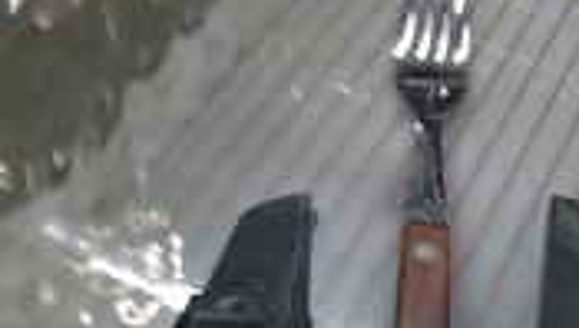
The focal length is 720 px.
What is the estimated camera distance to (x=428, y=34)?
253mm

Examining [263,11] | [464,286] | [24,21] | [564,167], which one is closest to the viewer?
[24,21]

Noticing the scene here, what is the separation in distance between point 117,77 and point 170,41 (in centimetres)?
2.2

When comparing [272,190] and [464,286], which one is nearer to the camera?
[464,286]

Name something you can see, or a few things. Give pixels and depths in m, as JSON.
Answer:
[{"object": "fork", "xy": [418, 283], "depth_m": 0.185}]

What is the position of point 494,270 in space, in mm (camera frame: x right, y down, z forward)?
(58, 30, 197)

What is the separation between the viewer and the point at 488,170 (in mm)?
217

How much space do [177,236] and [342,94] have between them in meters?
0.072

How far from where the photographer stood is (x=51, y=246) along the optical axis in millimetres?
204

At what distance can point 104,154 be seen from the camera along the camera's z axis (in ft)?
0.681

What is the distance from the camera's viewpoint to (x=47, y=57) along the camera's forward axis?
6.85 inches

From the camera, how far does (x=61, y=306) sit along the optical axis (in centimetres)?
20.1

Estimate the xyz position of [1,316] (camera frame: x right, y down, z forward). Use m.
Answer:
(-0.077, 0.041, 0.200)

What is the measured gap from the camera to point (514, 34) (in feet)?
0.823

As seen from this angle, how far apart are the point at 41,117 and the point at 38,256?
1.69 inches

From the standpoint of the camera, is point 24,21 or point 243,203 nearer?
point 24,21

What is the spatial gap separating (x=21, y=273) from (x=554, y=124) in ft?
0.540

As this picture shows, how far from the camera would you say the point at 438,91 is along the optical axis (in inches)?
9.26
